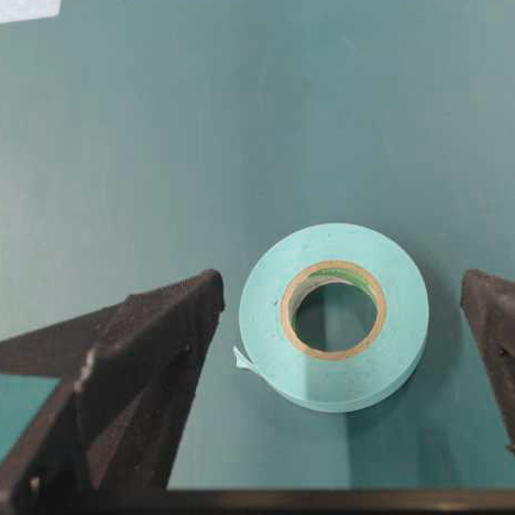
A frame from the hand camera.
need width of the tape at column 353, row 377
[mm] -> Approximately 53 millimeters.
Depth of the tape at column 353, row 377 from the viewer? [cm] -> Approximately 19.2 centimeters.
